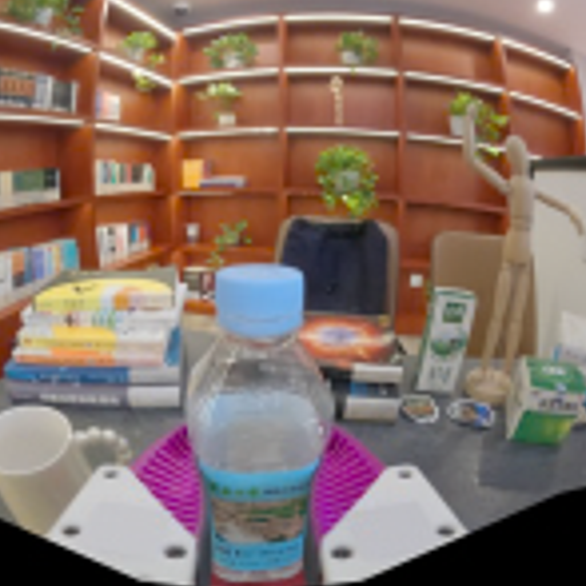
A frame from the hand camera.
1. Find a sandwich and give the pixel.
I don't see a sandwich.
2. Any green carton in view?
Yes
3. distance from camera to point (x=185, y=121)? Reply in plain English.
The image puts point (x=185, y=121) at a depth of 2.302 m.
4. Give a pixel on a chair, and its distance along the optical axis in meters.
(x=336, y=261), 0.998 m
